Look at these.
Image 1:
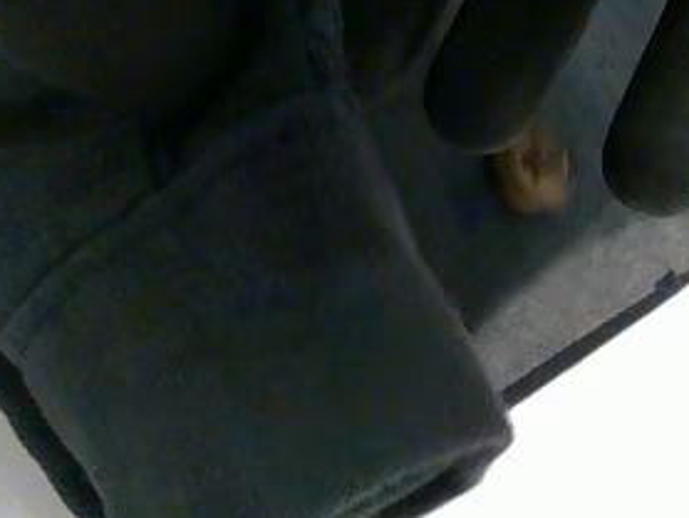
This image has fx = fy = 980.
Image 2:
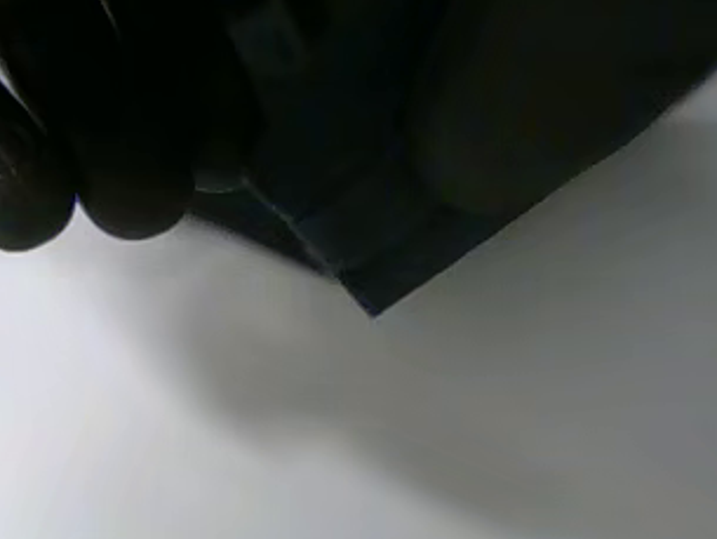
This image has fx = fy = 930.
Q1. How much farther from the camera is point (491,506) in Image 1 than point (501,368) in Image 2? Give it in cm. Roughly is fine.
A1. 10 centimeters.

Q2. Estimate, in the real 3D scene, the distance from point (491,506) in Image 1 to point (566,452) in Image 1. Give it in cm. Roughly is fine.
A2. ~3 centimeters.

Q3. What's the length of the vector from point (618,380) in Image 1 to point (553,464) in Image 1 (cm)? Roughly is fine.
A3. ~4 centimeters.

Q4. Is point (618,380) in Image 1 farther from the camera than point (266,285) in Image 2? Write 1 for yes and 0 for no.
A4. 1

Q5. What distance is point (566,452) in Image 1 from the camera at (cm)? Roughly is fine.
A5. ~33 centimeters.

